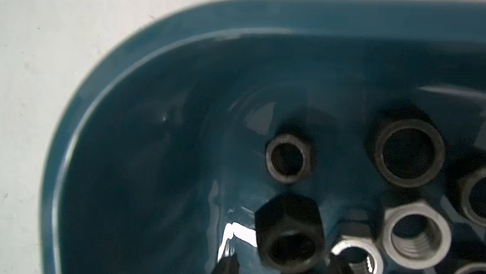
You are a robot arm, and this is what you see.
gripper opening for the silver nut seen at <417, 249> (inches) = 0.9
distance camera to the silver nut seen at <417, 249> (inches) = 4.1
